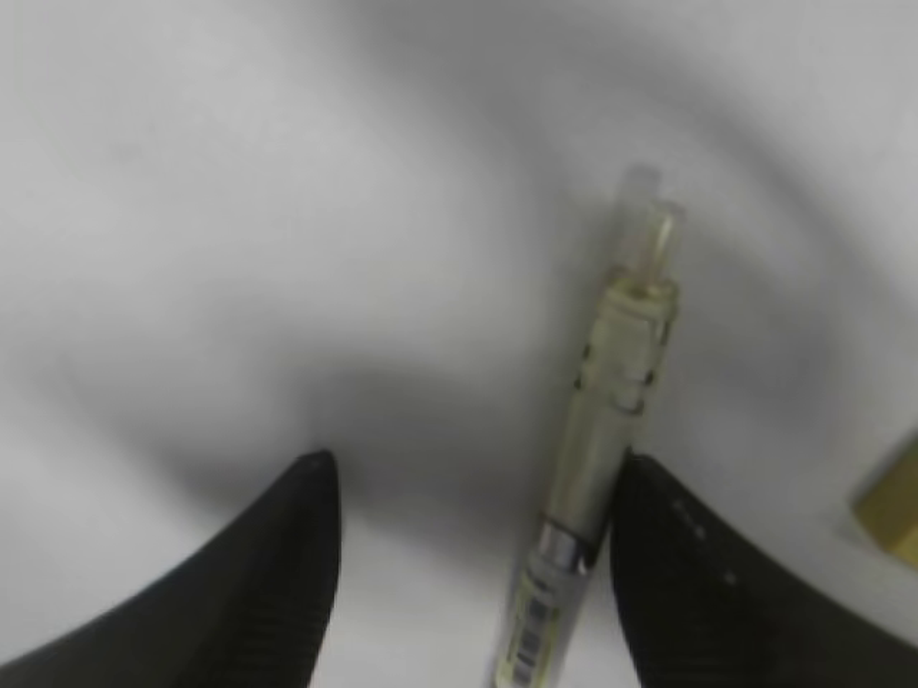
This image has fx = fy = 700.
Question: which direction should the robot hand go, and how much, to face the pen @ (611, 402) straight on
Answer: 2.2 cm to the right, 2.3 cm up

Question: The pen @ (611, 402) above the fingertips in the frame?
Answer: Yes

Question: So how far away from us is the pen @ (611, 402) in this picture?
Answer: About 11.3 cm

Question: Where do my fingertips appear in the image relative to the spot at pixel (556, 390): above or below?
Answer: Below

